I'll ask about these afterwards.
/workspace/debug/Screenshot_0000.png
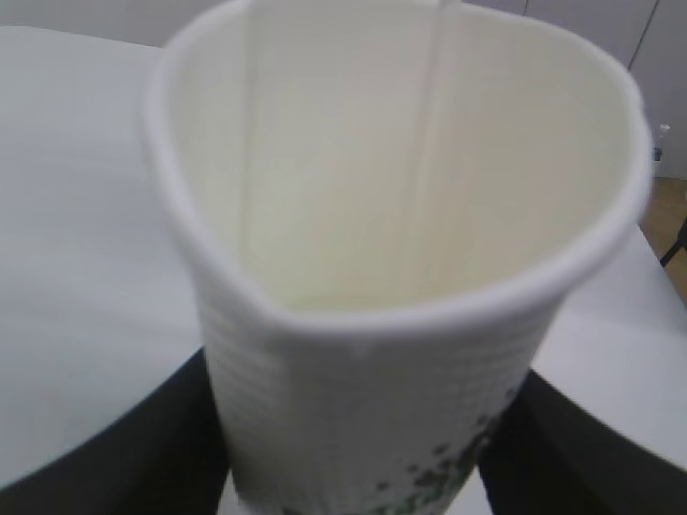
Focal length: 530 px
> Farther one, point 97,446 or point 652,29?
Point 652,29.
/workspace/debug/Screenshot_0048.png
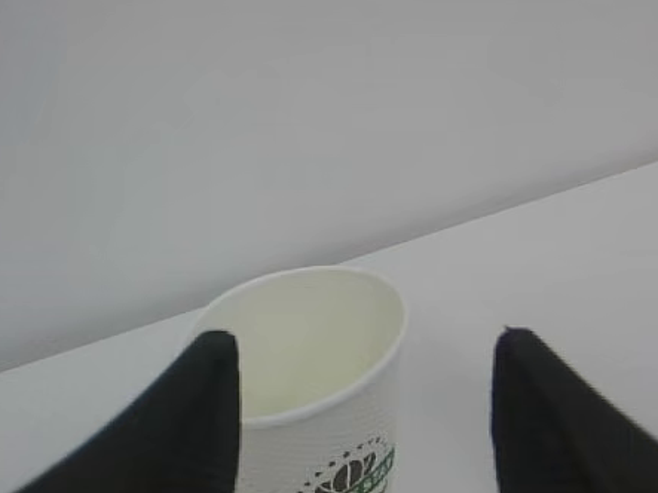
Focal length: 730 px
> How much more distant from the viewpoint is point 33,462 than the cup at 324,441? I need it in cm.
14.6 cm.
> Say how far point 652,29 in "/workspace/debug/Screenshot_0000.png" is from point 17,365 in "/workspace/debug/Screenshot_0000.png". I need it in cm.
145.5 cm.
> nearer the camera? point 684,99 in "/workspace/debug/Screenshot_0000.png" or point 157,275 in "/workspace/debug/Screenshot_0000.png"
Point 157,275 in "/workspace/debug/Screenshot_0000.png".
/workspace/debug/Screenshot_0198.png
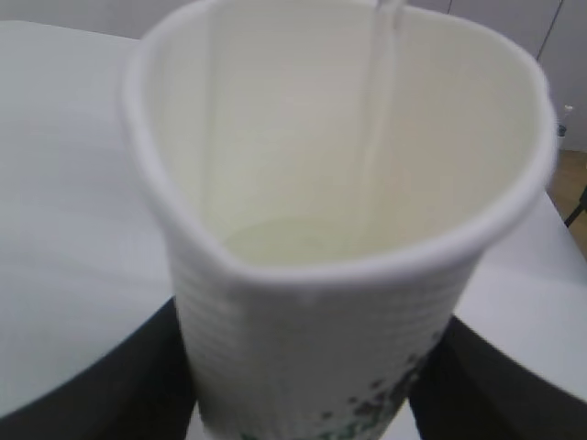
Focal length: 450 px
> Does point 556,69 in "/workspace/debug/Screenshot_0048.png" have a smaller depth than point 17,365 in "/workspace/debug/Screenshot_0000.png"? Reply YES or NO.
NO.
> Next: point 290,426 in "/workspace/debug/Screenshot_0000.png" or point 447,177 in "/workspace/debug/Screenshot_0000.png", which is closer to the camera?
Point 290,426 in "/workspace/debug/Screenshot_0000.png".
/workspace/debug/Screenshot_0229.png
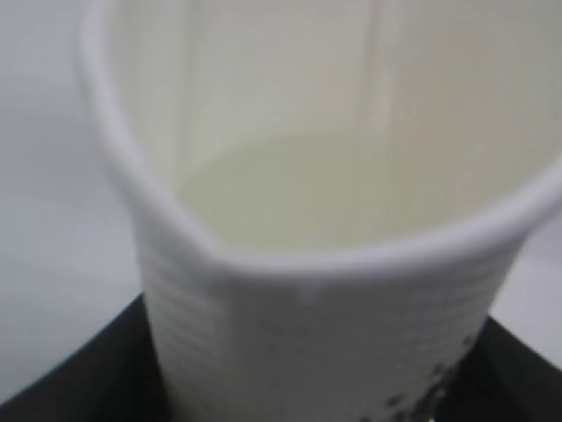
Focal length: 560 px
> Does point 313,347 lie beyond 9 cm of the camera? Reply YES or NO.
NO.
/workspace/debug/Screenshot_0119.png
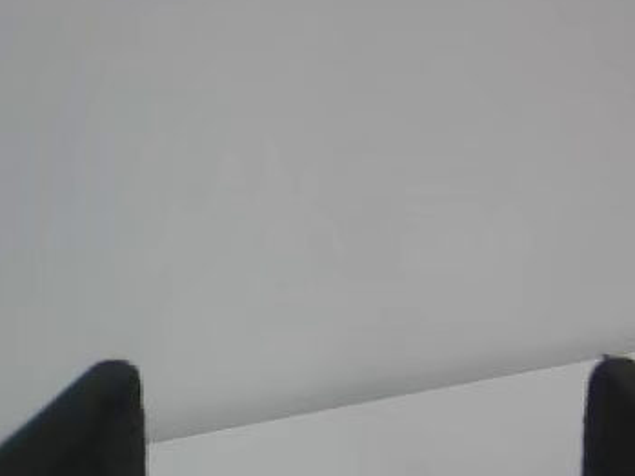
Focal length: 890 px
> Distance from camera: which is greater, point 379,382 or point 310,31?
Point 379,382.
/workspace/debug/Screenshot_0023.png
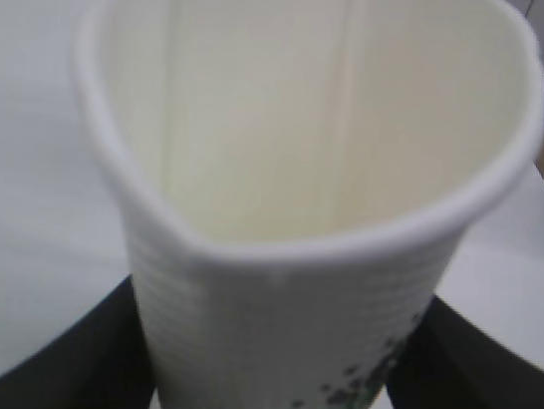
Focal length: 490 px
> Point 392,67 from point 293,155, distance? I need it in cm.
3.5 cm.
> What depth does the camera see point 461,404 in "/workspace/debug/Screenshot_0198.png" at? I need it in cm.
8.3 cm.
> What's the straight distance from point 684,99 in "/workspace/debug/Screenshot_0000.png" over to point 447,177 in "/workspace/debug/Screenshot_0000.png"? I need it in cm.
144.0 cm.
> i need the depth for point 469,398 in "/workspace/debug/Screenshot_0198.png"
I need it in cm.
7.9 cm.
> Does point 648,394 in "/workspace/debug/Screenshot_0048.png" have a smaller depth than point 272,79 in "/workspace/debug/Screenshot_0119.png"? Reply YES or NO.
YES.
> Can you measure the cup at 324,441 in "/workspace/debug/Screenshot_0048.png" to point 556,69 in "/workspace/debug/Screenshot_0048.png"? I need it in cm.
40.6 cm.
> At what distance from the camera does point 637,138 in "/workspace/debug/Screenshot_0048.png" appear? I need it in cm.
63.0 cm.
